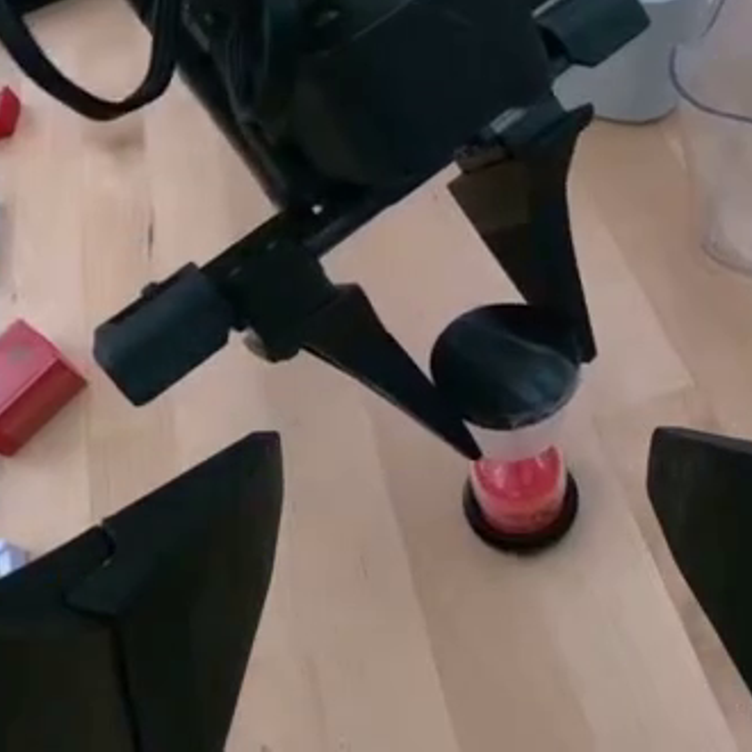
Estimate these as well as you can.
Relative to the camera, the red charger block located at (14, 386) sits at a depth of 368 mm.
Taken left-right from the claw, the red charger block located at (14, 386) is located 205 mm left.
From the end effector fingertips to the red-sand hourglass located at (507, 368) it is 119 mm.
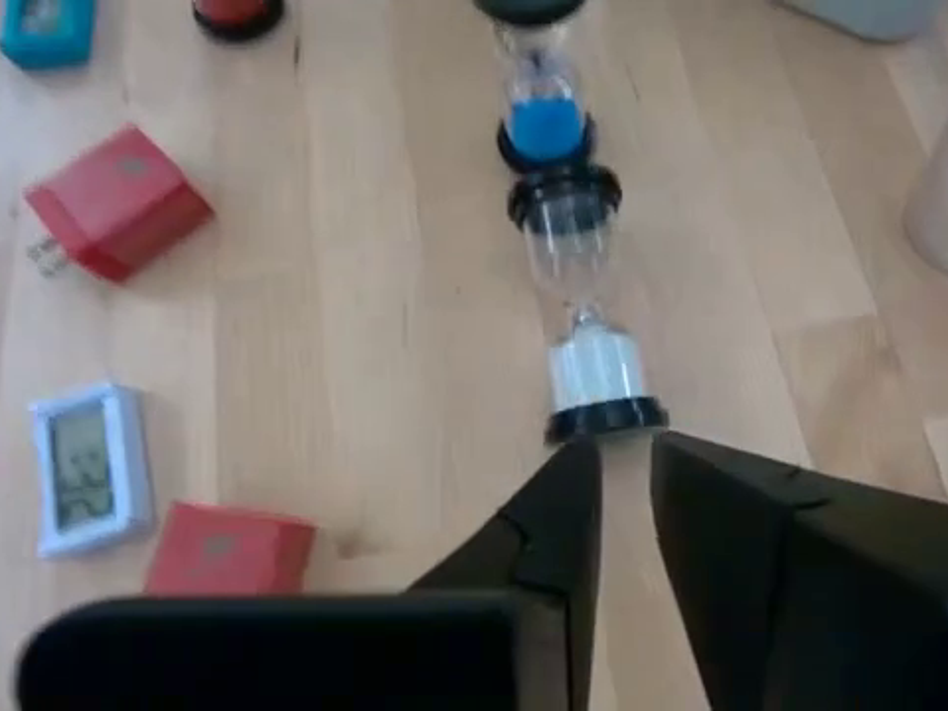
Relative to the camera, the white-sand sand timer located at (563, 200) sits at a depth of 263 mm.
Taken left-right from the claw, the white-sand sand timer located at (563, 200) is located 14 mm left.
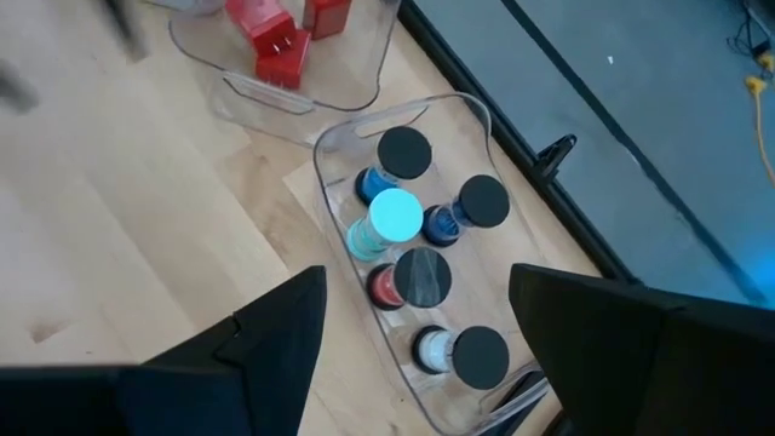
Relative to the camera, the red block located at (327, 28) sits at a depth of 435 mm.
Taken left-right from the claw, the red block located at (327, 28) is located 75 mm left.
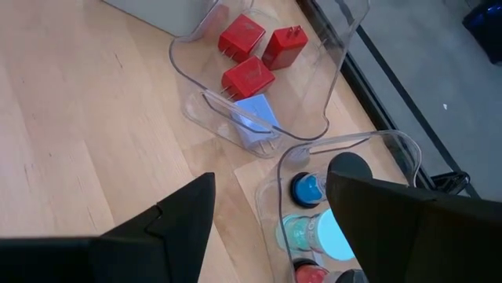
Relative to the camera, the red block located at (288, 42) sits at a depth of 338 mm.
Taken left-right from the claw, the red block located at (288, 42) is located 40 mm right.
